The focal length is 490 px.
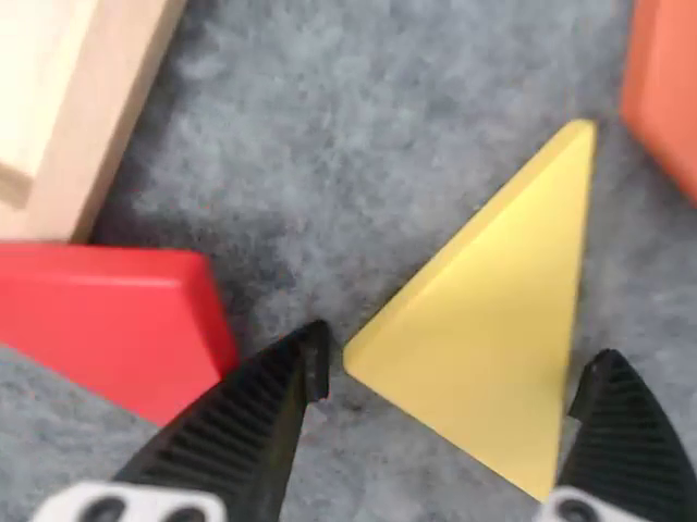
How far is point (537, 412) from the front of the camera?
122 millimetres

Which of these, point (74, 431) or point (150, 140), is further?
point (74, 431)

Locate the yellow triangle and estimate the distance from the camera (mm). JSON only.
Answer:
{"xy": [490, 317], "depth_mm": 109}

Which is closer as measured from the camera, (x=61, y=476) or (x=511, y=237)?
(x=511, y=237)

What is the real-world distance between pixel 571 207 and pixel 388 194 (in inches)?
1.43

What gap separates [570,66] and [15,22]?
10.2 cm

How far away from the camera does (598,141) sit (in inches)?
3.99

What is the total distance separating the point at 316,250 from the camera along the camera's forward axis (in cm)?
11.0

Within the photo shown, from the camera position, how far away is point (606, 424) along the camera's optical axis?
9.0 cm

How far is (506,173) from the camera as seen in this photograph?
0.103 meters

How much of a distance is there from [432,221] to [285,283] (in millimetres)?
36

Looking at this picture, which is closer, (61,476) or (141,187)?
(141,187)

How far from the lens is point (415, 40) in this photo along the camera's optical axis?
9.2 centimetres

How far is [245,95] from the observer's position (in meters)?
0.096

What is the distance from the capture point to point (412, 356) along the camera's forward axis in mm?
113

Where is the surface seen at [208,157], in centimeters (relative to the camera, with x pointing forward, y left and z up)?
(10.1, 2.7, 2.0)

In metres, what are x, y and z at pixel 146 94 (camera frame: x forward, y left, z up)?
(0.093, 0.037, 0.030)

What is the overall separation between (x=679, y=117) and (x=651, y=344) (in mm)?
61
